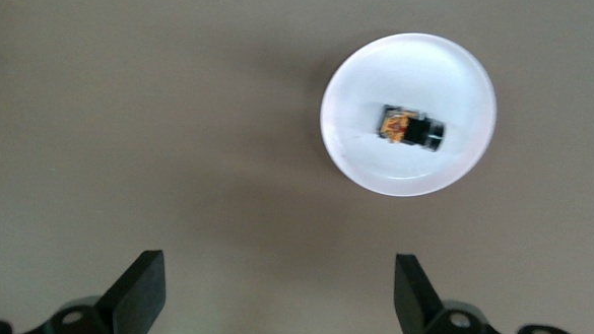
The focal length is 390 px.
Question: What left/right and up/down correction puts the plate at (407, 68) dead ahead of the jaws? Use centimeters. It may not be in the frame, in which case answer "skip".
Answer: 12.0 right, then 8.5 up

